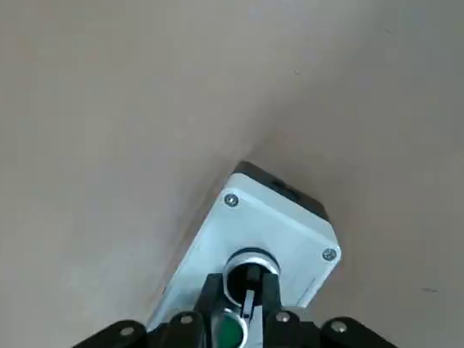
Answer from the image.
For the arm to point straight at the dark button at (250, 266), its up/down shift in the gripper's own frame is 0.9 centimetres up.
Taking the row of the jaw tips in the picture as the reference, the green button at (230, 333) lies below it.
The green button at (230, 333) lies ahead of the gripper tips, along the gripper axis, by 0.5 centimetres.
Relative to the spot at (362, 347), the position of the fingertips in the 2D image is higher.
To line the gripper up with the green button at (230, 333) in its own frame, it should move 0.8 centimetres to the left and 2.7 centimetres down.
